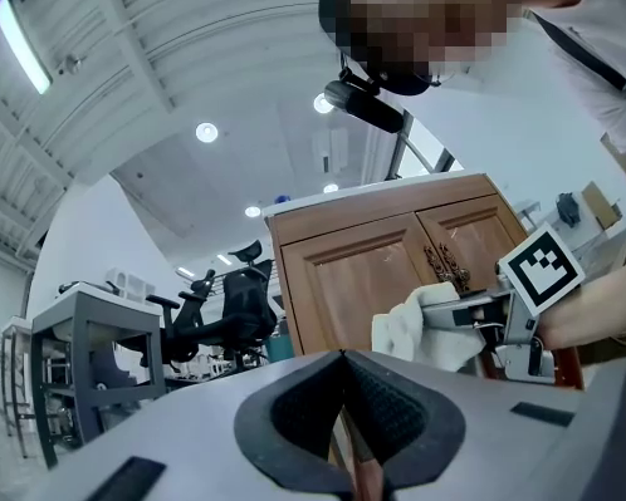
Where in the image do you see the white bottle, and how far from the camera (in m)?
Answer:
no white bottle visible
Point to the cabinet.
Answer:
<385, 255>
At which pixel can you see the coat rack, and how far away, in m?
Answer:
no coat rack in view
